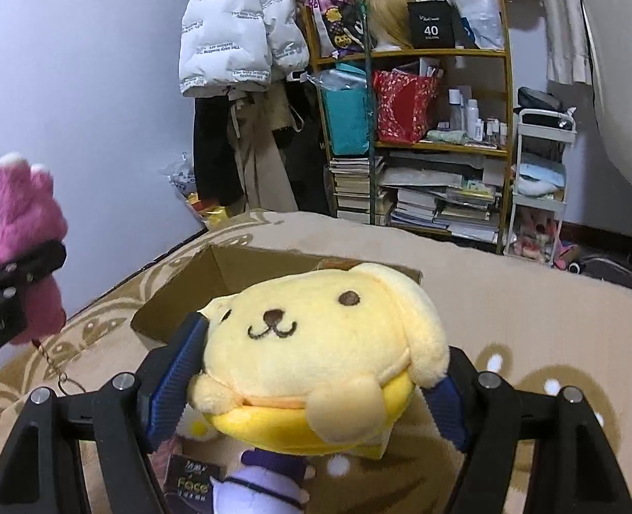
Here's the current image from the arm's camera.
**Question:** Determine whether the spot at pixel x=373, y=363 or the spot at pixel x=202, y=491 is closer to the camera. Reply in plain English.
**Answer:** Between the spot at pixel x=202, y=491 and the spot at pixel x=373, y=363, the nearer to the camera turns out to be the spot at pixel x=373, y=363.

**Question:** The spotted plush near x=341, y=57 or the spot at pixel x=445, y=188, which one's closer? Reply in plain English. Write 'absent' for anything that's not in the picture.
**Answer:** absent

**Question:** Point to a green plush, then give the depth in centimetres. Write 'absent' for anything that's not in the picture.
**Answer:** absent

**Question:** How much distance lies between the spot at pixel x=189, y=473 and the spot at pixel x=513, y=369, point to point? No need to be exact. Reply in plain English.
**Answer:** The vector from the spot at pixel x=189, y=473 to the spot at pixel x=513, y=369 has a length of 34 centimetres.

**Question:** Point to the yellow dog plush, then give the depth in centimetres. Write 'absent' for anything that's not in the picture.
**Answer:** x=323, y=350, 8 centimetres

